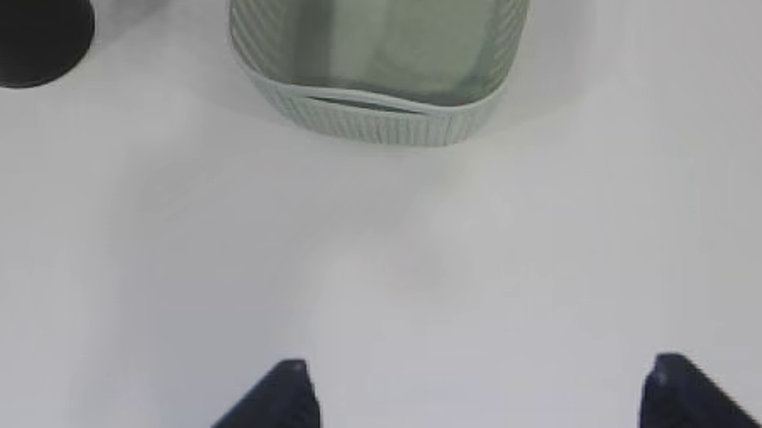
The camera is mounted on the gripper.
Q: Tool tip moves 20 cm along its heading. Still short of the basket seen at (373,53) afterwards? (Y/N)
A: Y.
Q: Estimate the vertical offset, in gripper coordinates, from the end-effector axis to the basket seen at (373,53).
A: Down 5.5 cm.
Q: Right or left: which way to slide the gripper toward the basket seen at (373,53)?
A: left
